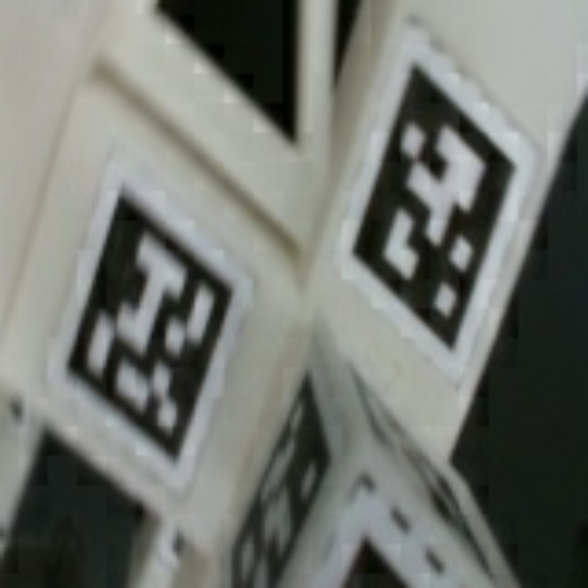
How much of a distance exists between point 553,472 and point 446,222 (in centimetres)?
12.0

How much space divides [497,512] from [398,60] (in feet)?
0.426

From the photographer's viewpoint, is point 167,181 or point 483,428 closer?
point 167,181

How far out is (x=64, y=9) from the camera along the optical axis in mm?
93

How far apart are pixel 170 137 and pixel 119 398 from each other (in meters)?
0.028

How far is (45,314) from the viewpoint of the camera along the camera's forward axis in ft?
0.329

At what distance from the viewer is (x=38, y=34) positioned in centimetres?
9.3

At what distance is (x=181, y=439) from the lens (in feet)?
0.347

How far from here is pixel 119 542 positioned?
19.4 cm

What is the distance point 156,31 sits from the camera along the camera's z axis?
10.3 centimetres

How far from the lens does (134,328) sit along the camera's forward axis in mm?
102

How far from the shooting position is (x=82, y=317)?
10.1 centimetres

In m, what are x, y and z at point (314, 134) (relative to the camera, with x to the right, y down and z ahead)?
(0.004, -0.017, 0.110)

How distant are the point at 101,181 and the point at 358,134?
45 mm

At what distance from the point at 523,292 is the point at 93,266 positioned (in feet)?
0.466

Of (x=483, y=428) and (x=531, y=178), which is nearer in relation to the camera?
(x=531, y=178)

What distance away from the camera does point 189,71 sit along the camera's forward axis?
10.4 cm

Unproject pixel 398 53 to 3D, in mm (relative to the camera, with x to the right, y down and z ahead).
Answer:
(19, -24, 102)

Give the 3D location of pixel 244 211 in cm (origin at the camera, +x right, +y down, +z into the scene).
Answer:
(-0.9, -0.9, 10.7)

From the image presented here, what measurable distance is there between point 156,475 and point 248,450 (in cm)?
1.7
